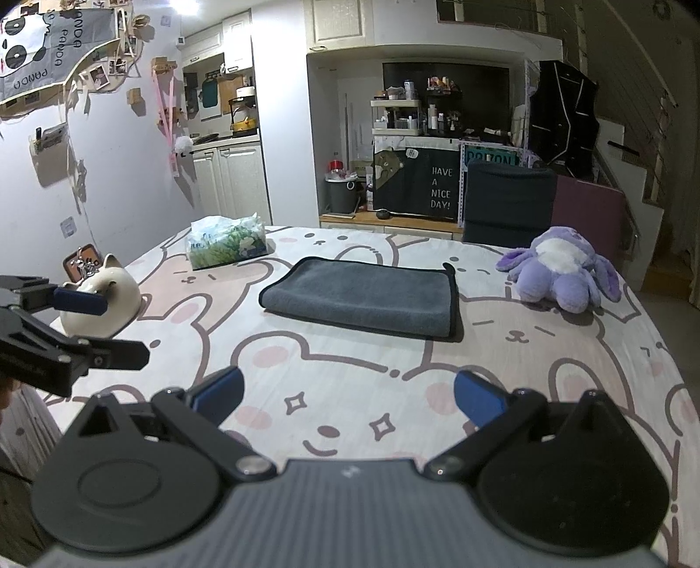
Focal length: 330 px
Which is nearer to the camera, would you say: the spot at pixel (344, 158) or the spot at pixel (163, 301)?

the spot at pixel (163, 301)

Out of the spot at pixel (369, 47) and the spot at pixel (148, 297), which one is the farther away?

the spot at pixel (369, 47)

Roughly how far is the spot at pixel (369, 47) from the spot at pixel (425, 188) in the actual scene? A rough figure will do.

3ft

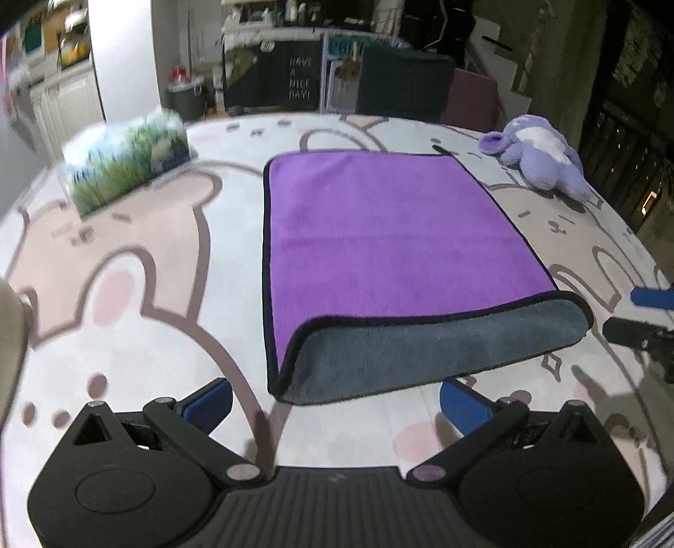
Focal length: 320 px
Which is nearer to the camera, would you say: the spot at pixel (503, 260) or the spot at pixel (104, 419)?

the spot at pixel (104, 419)

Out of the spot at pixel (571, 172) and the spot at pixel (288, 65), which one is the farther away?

the spot at pixel (288, 65)

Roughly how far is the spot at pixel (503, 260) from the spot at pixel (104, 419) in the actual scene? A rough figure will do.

1ft

